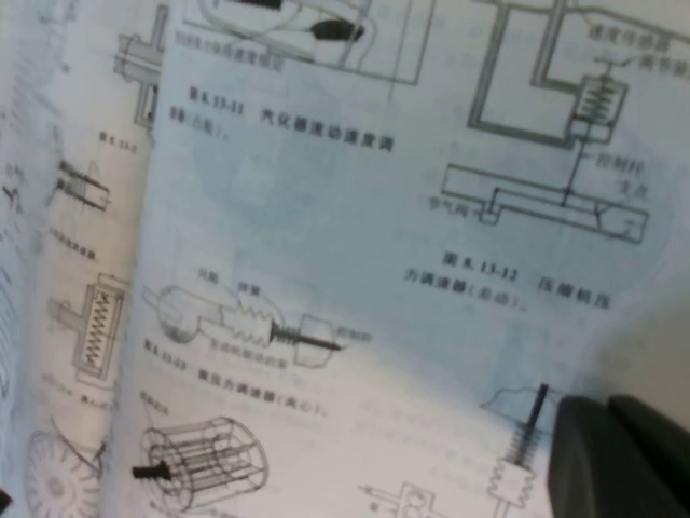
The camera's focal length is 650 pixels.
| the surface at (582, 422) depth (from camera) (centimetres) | 10.5 |
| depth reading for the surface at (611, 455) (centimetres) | 9.4 |
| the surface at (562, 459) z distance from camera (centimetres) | 11.1 |
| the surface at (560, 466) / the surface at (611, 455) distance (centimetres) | 2.0 |
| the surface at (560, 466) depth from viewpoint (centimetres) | 11.3 |
